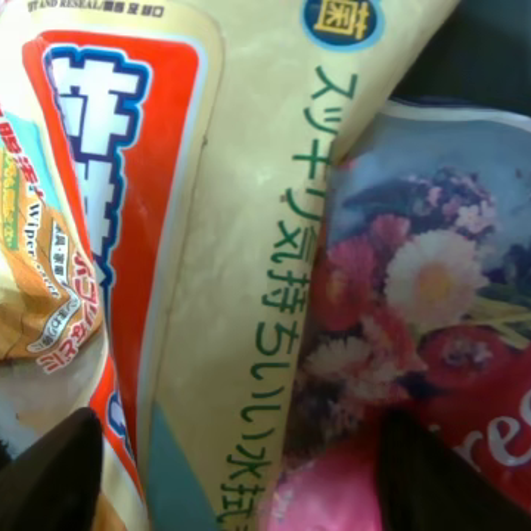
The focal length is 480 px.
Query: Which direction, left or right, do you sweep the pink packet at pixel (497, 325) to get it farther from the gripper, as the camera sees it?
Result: right
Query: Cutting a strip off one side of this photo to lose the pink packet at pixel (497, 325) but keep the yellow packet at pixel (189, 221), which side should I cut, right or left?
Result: right
